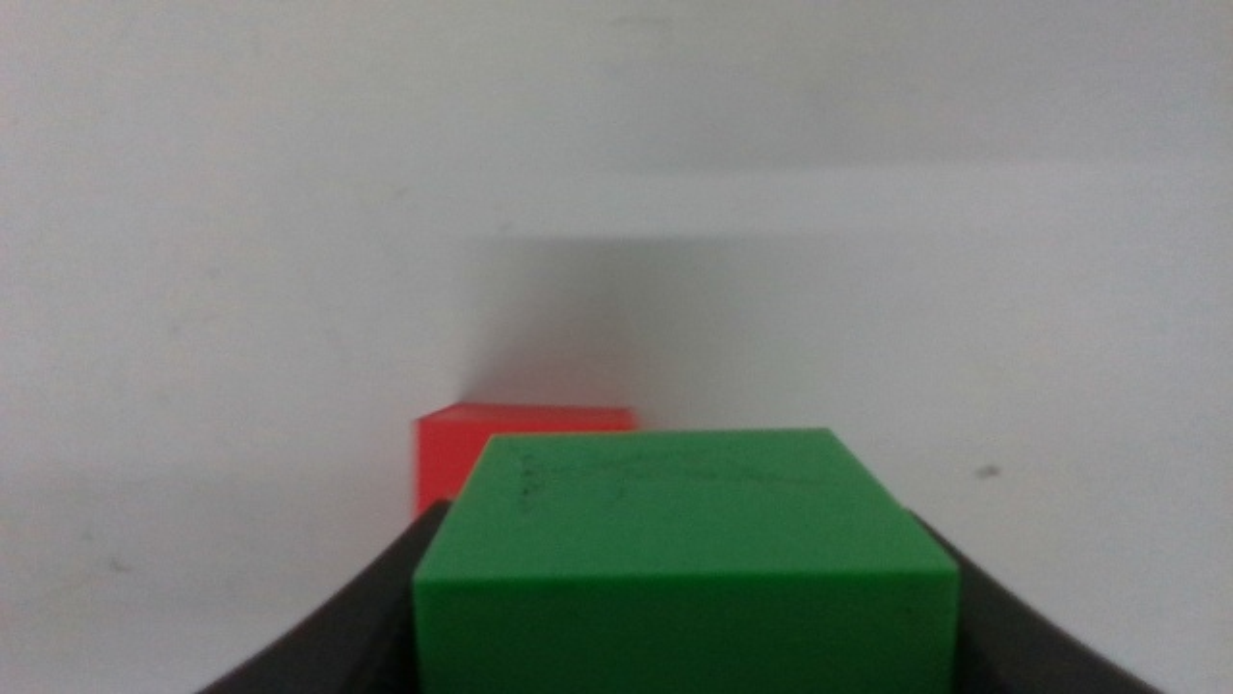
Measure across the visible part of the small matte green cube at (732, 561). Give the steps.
Physical size ≈ 5.8 cm
Edge pixels: (422, 561), (952, 561)
Apparent size = 952 - 422 = 530 px
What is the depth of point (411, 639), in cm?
8.6
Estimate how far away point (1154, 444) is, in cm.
24.8
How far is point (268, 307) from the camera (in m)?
0.24
